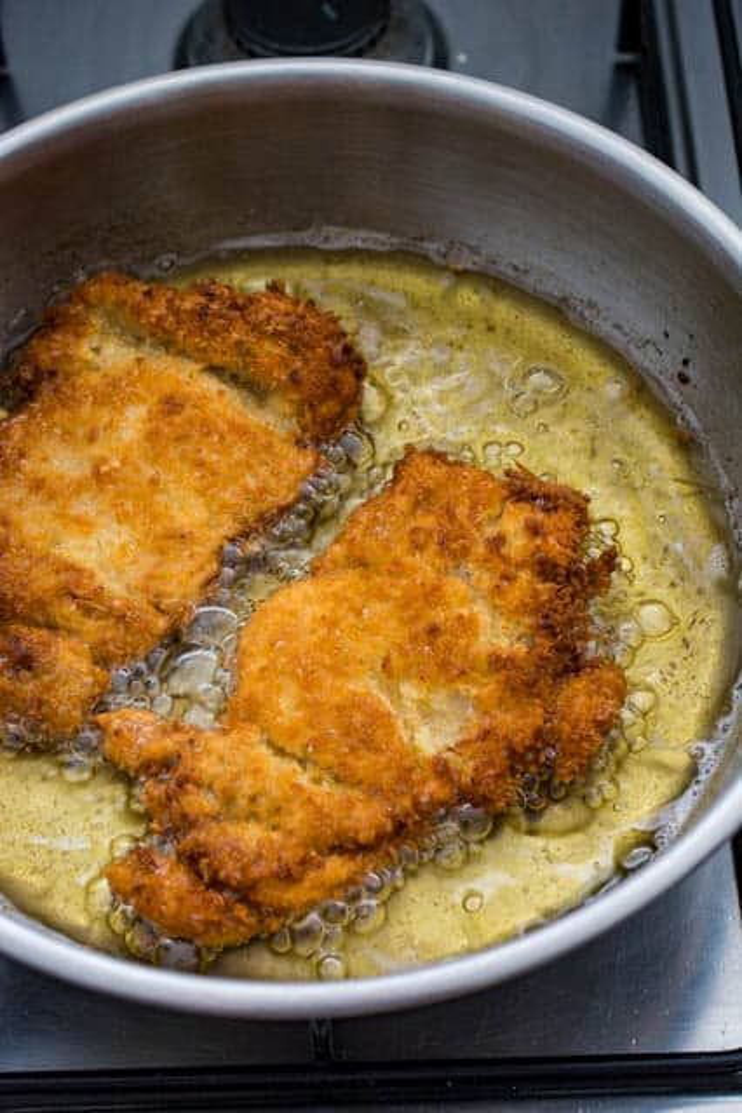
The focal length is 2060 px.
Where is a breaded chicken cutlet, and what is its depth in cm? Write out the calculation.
Location: (377, 702)
Endpoints: (136, 906), (586, 519)
Span in the image = √((586 − 136)² + (906 − 519)²) = 594 px
True span ≈ 15.5 cm
Depth = focal length × true span ÷ span in the image = 2060 × 15.5 ÷ 594 = 53.8 cm
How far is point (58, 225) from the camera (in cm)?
61.1
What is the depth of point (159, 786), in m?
0.53
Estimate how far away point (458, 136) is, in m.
0.60
